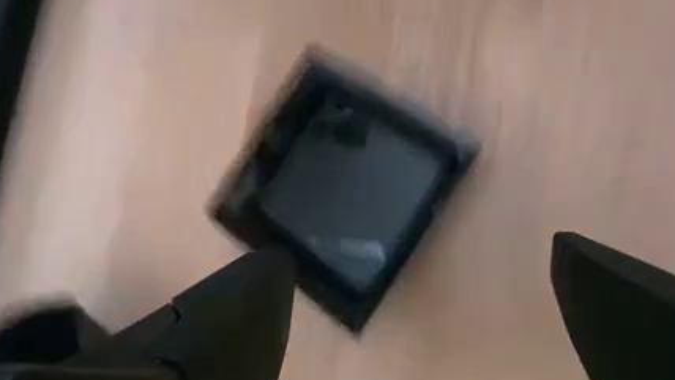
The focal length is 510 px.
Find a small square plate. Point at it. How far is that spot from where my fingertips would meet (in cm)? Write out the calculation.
Where the fingertips would meet: pixel (417, 252), depth ~ 11.0 cm
Small square plate: pixel (341, 186), depth ~ 15.2 cm
Ahead = object depth - fingertip depth = 15.2 - 11.0 = 4.2 cm
Right of the fingertips ~ -1.9 cm
Down from the fingertips ~ -1.2 cm
Distance = sqrt(ahead**2 + right**2 + down**2) = sqrt(4.2**2 + (-1.9)**2 + (-1.2)**2) = 4.8 cm
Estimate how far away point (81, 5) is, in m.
0.21
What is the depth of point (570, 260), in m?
0.10
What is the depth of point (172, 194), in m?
0.18
